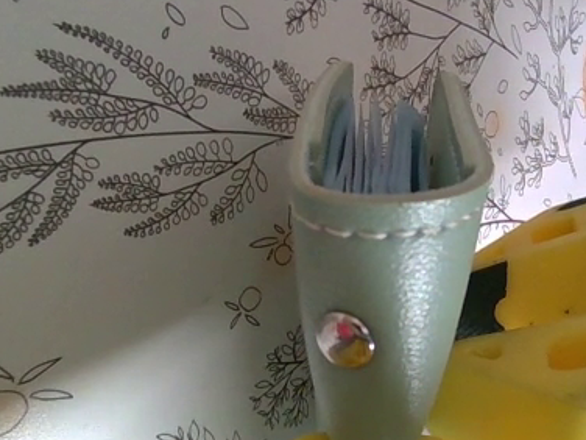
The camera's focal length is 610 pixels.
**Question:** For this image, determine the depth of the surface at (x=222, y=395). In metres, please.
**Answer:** 0.132

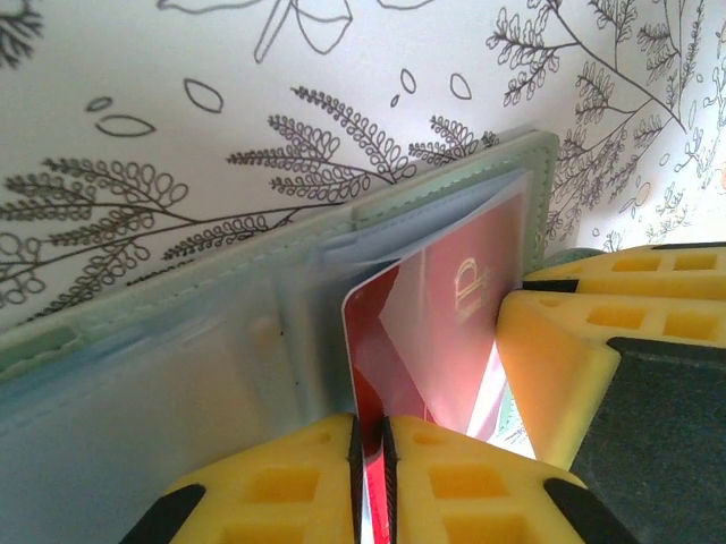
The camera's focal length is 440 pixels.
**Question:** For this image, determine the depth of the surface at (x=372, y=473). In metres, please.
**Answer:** 0.098

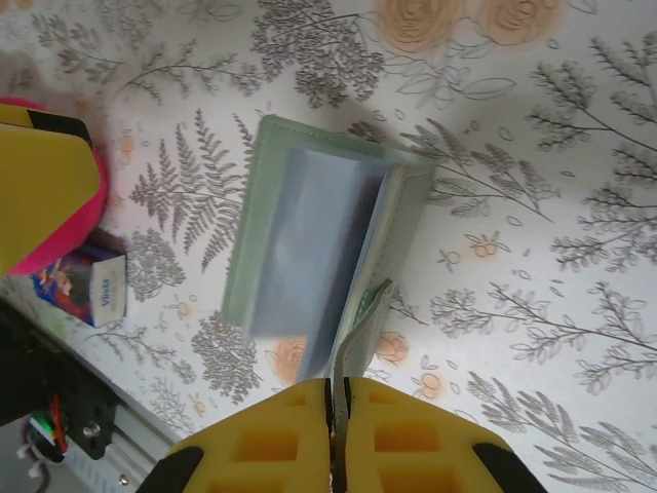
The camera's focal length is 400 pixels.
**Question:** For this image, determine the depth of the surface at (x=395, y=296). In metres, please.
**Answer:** 0.202

